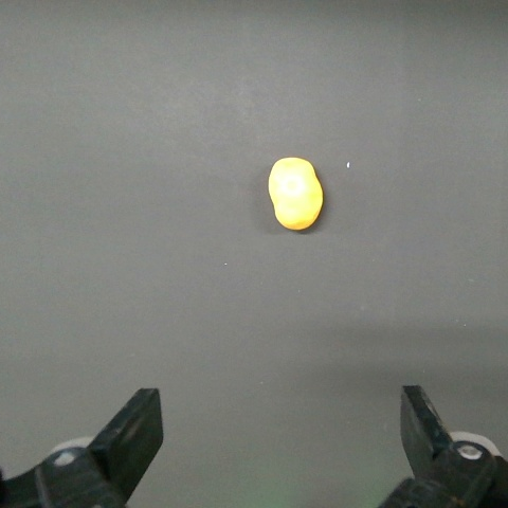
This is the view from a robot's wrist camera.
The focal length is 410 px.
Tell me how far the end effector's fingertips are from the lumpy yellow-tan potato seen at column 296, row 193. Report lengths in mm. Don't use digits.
Three hundred seventy-nine millimetres.
